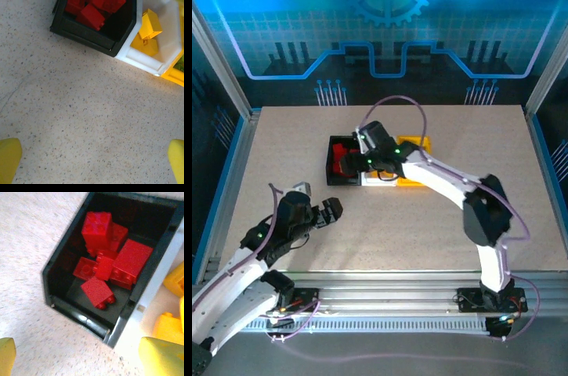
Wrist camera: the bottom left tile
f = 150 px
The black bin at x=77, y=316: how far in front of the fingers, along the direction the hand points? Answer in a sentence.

Projected onto the approach axis, the distance from the fingertips to the black bin at x=77, y=316 comes to 106 mm.

